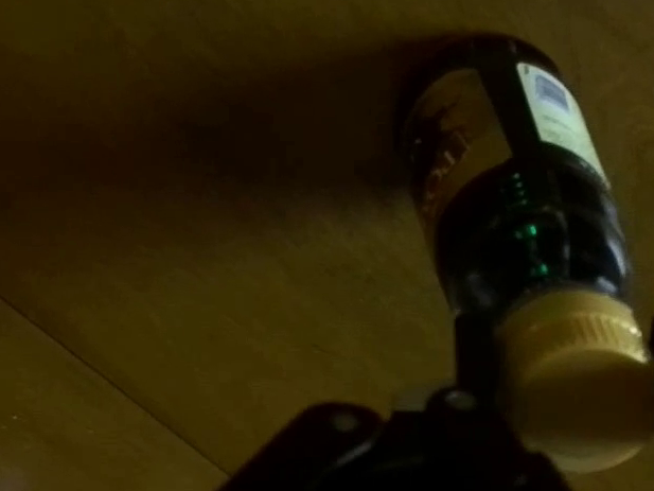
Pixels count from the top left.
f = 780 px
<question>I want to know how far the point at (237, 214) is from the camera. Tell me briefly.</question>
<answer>14.5 inches.</answer>
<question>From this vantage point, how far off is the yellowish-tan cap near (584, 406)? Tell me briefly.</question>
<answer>Close to 5.8 inches.</answer>
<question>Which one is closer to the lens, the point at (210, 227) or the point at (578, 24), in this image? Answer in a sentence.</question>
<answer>The point at (578, 24) is closest.</answer>
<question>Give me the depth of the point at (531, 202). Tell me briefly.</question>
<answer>Roughly 7.5 inches from the viewpoint.</answer>
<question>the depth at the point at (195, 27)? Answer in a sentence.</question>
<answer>That's 13.1 inches.</answer>
